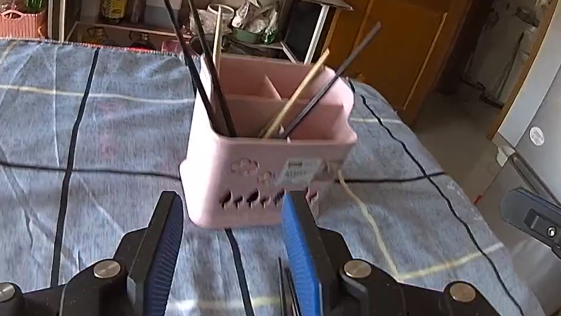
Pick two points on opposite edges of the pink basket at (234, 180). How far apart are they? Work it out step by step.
Actual size ≈ 17.4 cm
Edge pixels: (256, 225), (284, 61)
Size in pixels = √((284 − 256)² + (225 − 61)²) = 166 px
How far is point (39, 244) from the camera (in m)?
0.27
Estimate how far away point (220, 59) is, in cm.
35.1
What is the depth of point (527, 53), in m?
2.90
